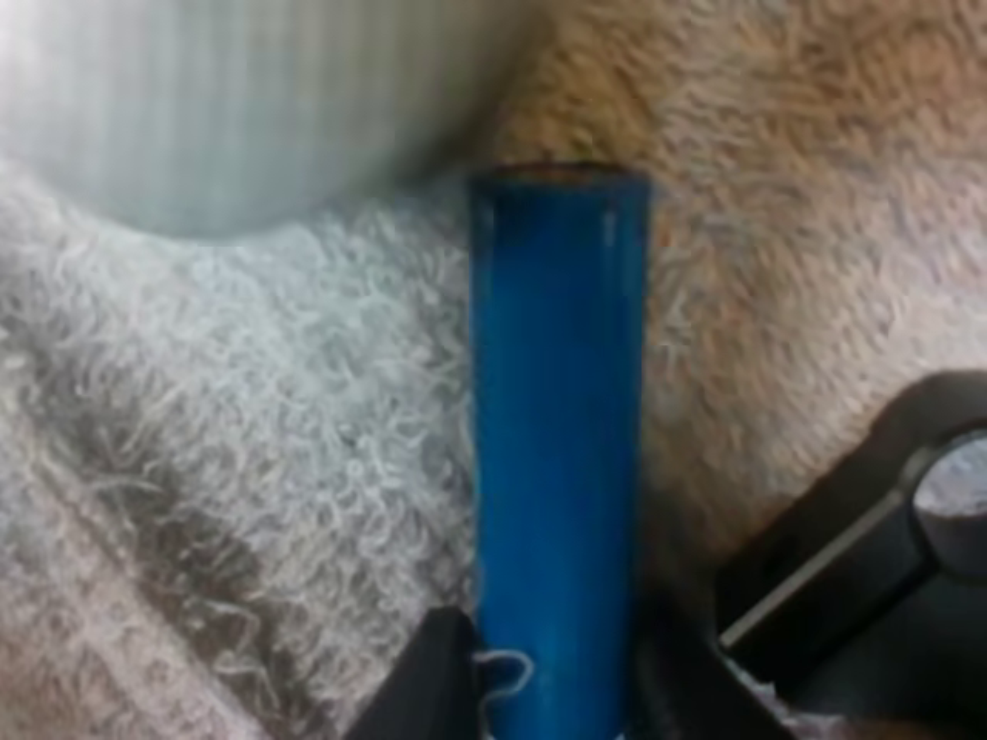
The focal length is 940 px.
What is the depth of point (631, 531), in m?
0.085
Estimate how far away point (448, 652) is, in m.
0.082
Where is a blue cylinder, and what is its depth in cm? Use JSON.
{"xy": [560, 230], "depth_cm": 7.4}
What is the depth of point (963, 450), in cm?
10.2
